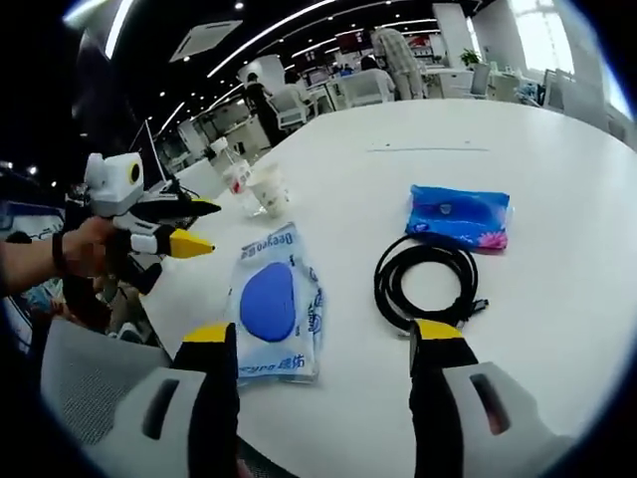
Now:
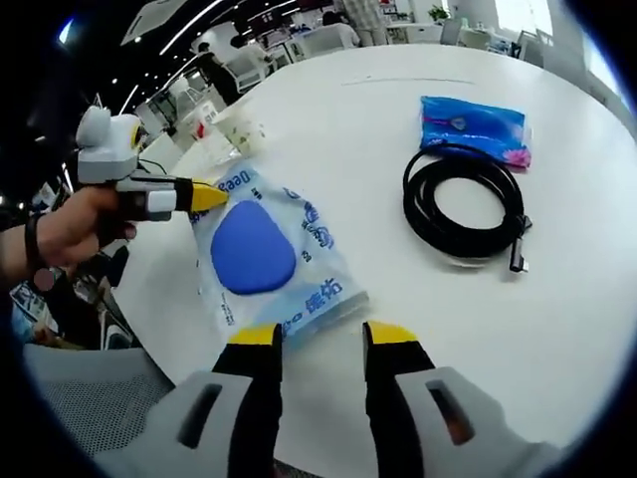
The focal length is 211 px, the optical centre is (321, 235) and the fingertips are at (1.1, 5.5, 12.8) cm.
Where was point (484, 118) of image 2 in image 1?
[468, 203]
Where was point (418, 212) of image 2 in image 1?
[384, 296]
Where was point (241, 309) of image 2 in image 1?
[245, 344]
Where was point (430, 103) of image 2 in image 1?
[418, 192]
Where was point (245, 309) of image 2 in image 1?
[247, 345]
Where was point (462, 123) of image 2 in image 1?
[448, 209]
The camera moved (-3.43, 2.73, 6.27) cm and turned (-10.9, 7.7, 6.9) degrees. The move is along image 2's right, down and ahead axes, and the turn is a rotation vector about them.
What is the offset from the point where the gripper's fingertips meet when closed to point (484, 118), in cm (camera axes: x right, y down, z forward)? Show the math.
Same point in image 1: (468, 203)
Lens distortion: too large to triangulate
Depth by eye ~ 14.4 cm
Right of the camera ~ 17.1 cm
Down from the camera ~ -12.3 cm
Offset = (right, down, depth) - fingertips = (17.1, -12.3, 14.4) - (1.1, 5.5, 12.8) = (16.0, -17.8, 1.6) cm
Would closing now pinch that exact spot? no
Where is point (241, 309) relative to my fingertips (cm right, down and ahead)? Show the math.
Same point in image 1: (245, 344)
Lens distortion: significant, but it mostly cancels in the depth
Without the rotation = (245, 344) rotated by (10.9, -7.7, -6.9) degrees = (230, 311)
Parallax in x = 230 - 241 = -11 px
Pixels from centre = 230 - 321 = -91 px
Depth = (focal length * move right - pixels from centre * move ahead) / parallax = (211 * (-3.43) - (-91) * 6.27) / (-11) = (-723.73 - (-570.57)) / (-11) = -153.16 / (-11) = 13.9 cm
Right of the camera ~ -5.8 cm
Down from the camera ~ 5.3 cm
Offset = (right, down, depth) - fingertips = (-5.8, 5.3, 13.9) - (1.1, 5.5, 12.8) = (-6.9, -0.2, 1.1) cm
Would closing now pinch that exact spot? no
